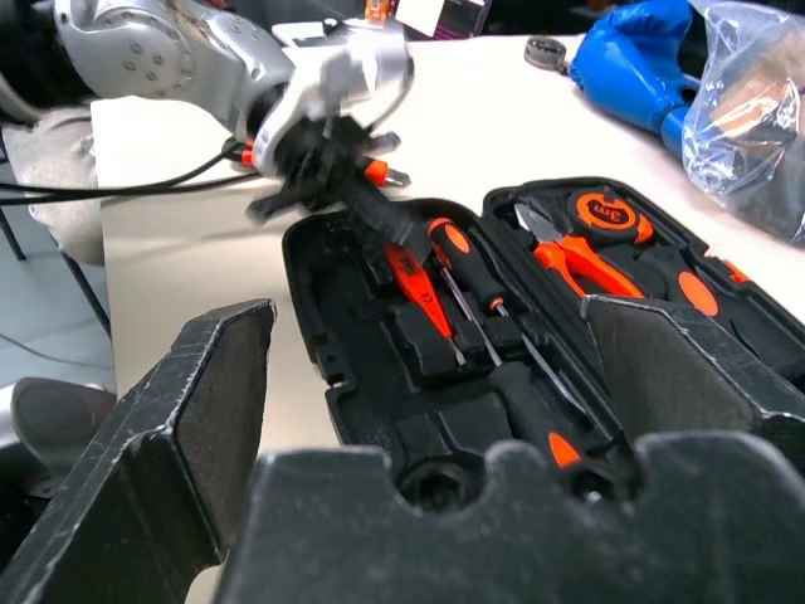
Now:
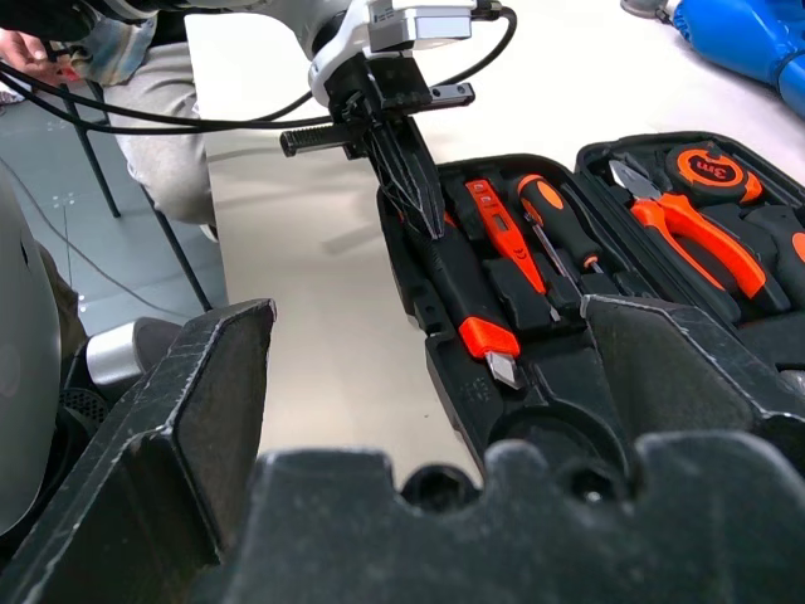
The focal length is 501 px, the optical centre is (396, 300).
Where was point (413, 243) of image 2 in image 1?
[318, 291]
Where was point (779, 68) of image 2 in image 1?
[660, 119]
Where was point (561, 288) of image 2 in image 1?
[466, 332]
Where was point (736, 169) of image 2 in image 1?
[629, 212]
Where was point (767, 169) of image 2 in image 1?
[656, 212]
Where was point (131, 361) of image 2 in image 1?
[10, 429]
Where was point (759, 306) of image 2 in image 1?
hidden
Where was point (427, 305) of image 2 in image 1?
[328, 354]
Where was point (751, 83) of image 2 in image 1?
[640, 133]
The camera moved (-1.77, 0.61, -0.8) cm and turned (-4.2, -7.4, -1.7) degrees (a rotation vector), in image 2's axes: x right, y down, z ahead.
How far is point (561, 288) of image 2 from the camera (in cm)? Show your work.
In image 1: (466, 332)
Lens distortion: small
Corrected for the turn = (466, 332) rotated by (4.2, 7.4, 1.7) degrees = (533, 299)
Shift in x = 533 - 561 = -28 px
Pixels from centre = 533 - 396 = 137 px
Depth = (focal length * move right - pixels from centre * move ahead) / shift = (501 * (-1.77) - 137 * (-0.8)) / (-28) = (-886.77 - (-109.6)) / (-28) = -777.17 / (-28) = 27.8 cm
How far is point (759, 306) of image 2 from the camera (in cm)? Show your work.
In image 1: hidden, so can't triangulate
Depth by eye ~ 27.9 cm
